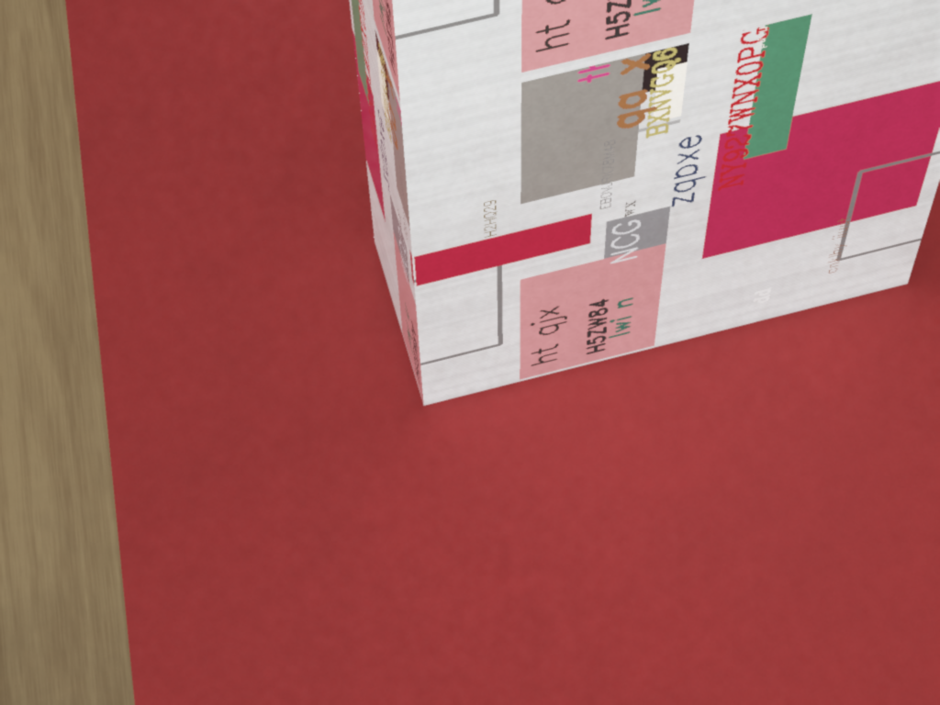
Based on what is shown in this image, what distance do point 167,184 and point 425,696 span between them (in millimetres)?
114

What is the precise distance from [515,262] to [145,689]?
95mm

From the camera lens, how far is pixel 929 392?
39.4 cm

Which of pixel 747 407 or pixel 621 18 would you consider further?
pixel 747 407

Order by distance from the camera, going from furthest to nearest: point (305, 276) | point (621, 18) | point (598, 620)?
1. point (305, 276)
2. point (598, 620)
3. point (621, 18)

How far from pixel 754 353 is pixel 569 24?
4.30 inches

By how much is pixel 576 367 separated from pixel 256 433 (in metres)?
0.059

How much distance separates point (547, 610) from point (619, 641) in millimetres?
13

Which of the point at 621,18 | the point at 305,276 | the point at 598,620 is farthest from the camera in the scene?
the point at 305,276

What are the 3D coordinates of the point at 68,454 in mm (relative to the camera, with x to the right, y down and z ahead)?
(-278, 71, 1520)

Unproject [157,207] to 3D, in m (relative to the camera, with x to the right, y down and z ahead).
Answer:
(-0.059, -0.028, 0.416)

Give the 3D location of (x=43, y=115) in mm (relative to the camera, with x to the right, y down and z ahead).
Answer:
(-323, -180, 1659)

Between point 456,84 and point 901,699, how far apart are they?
133 millimetres

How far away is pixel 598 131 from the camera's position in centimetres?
33.2

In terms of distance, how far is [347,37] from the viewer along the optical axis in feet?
1.425

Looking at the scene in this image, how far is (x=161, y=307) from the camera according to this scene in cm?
40.5

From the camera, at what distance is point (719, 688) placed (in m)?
0.367

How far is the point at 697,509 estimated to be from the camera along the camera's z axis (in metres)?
0.384

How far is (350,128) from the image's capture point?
0.424 metres

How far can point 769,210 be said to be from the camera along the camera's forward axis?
36.7 centimetres

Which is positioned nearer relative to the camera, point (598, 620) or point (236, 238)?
point (598, 620)

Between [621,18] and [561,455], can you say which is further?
[561,455]

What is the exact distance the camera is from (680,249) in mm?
370
